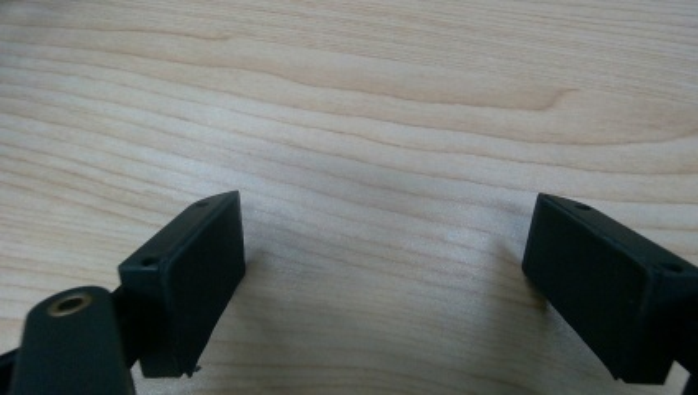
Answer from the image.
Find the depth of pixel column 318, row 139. Approximately 5.8 inches.
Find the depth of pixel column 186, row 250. Approximately 2.8 inches.
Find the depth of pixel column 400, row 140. Approximately 5.8 inches.
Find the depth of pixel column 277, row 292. Approximately 5.1 inches.
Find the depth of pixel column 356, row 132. Approximately 5.8 inches.
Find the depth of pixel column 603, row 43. Approximately 6.2 inches.
